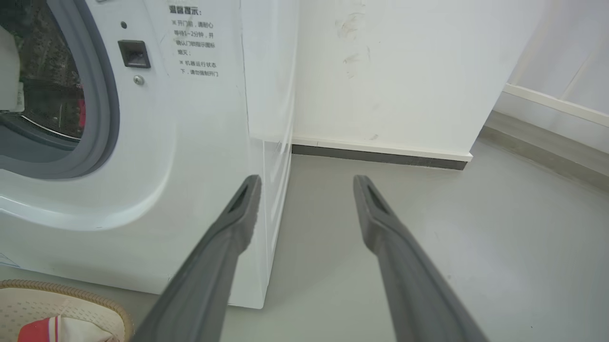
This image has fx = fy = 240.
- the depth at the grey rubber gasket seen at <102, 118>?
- 23.6 centimetres
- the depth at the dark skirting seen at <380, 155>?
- 91.6 centimetres
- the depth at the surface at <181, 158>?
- 23.7 centimetres
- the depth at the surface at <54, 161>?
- 28.4 centimetres
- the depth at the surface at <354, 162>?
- 93.3 centimetres
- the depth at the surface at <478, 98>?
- 75.6 centimetres
